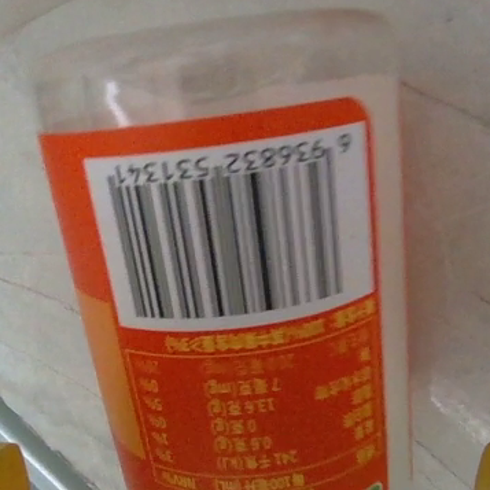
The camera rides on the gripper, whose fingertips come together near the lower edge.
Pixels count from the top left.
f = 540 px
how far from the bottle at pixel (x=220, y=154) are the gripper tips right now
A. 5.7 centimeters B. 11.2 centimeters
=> A
